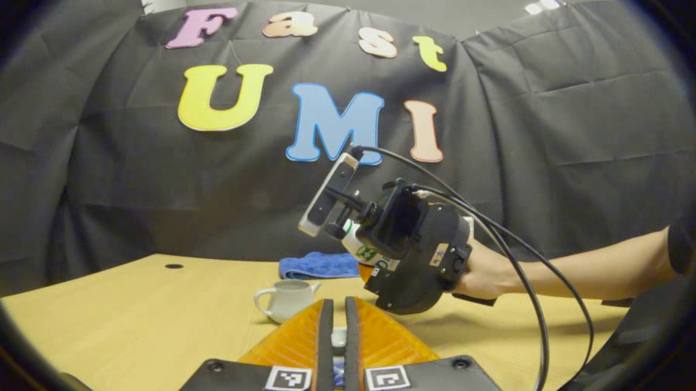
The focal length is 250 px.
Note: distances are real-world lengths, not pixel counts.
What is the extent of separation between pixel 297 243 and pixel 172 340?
1.977ft

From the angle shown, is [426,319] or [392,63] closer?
[426,319]

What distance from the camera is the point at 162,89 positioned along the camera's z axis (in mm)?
673

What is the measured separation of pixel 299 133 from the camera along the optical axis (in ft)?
2.69

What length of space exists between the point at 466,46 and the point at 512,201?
1017mm

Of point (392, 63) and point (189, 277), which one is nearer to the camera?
point (189, 277)

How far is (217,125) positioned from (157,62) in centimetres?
51.9

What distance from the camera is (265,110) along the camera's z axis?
2.582 ft

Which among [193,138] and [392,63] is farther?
[392,63]

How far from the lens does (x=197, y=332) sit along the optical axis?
27.1 centimetres

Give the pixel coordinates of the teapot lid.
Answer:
[339, 337]

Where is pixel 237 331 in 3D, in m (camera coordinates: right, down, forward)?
(-0.167, 0.237, 0.300)

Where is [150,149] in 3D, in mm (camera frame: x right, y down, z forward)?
(-703, -186, 665)

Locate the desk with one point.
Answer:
(148, 318)

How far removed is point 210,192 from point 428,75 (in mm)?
1079

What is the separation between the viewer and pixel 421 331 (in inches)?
12.71

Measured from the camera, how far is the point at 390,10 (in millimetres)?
1071

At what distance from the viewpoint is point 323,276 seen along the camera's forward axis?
0.61 metres

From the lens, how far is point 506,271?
0.24m
